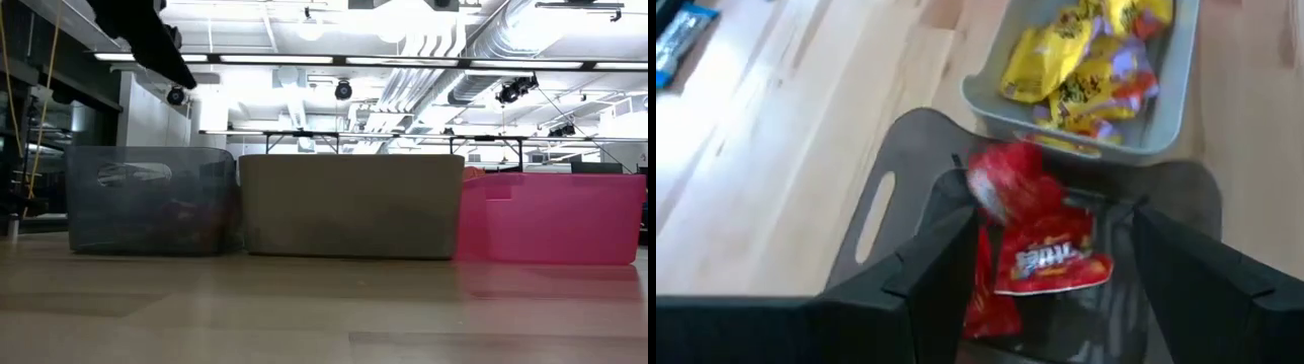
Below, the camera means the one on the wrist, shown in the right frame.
* **gripper tip distance to the red packet seen at (1005, 175) (m):** 0.124
